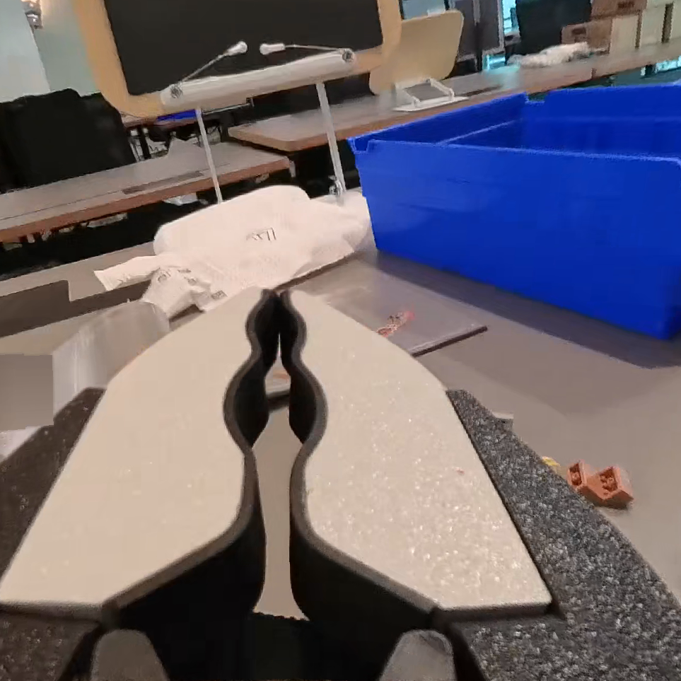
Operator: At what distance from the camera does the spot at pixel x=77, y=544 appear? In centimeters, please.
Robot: 6.5 centimeters
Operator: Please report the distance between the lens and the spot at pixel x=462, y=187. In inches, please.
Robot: 16.0 inches
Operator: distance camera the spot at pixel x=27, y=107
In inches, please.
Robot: 97.9 inches
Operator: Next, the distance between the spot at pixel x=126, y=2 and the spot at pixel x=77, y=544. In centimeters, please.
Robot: 64.4 centimeters
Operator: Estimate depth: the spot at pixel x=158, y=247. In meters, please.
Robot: 0.550 meters
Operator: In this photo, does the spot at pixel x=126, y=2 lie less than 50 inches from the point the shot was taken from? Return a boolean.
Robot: True
